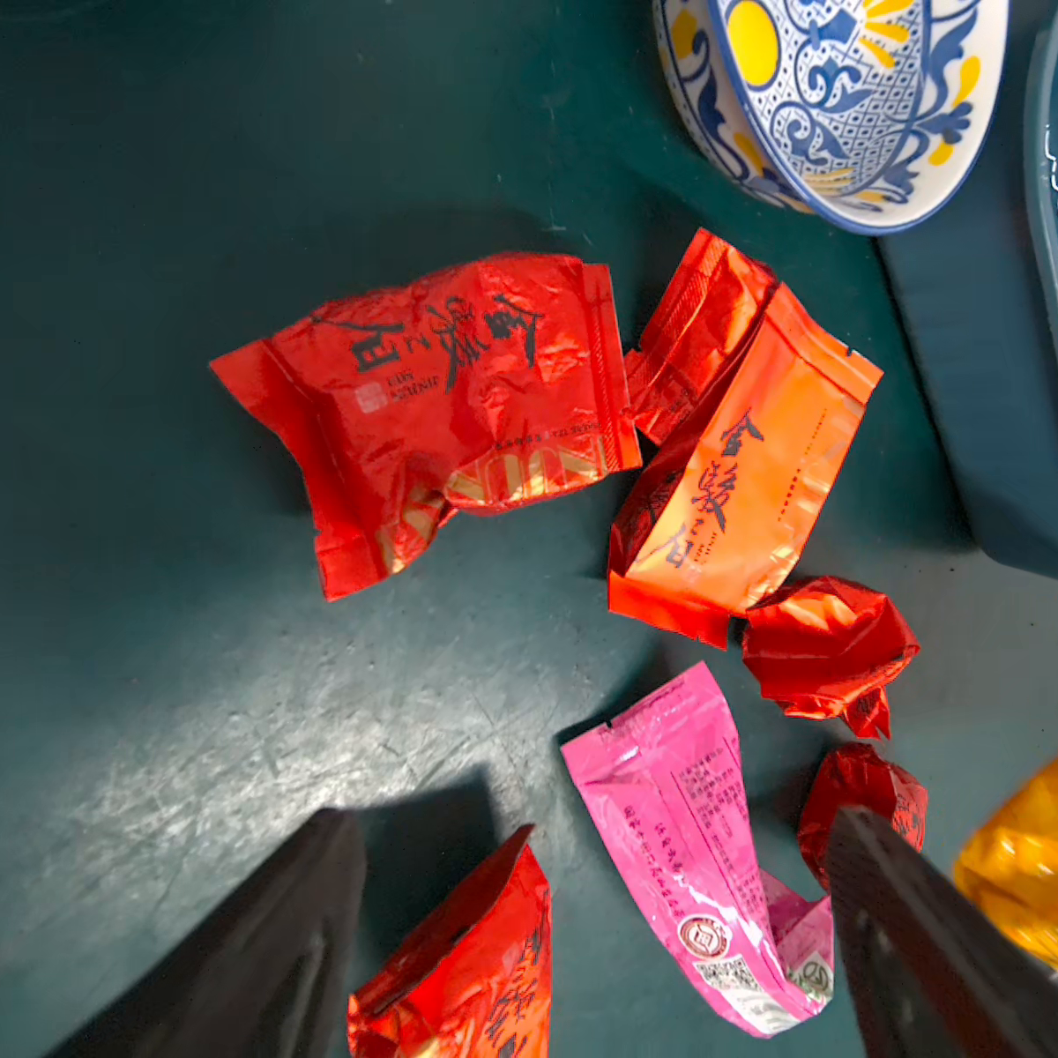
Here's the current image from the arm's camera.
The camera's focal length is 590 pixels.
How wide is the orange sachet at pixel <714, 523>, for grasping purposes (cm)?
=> Best guess: 5.3 centimetres.
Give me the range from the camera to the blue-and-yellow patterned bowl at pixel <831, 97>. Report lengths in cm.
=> About 19.2 centimetres.
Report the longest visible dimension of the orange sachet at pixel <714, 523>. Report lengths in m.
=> About 0.099 metres, I think.
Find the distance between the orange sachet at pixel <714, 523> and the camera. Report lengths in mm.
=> The depth is 174 millimetres.
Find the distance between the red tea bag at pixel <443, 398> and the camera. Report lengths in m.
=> It's 0.129 metres away.
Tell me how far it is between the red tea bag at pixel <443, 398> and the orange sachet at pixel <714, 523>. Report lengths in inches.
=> Best guess: 3.3 inches.
